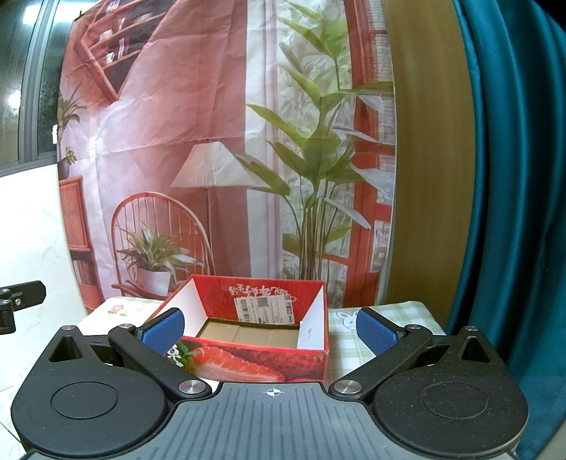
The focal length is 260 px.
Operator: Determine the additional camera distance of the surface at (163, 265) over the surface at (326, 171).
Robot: 14.1 cm
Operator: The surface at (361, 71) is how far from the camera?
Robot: 53.2 cm
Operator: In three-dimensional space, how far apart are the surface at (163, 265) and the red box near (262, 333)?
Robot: 40.6 cm
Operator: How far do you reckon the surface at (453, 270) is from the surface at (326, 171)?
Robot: 49.2 cm
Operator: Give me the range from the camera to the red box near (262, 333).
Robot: 57.9 cm
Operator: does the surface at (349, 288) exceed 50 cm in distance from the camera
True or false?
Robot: true
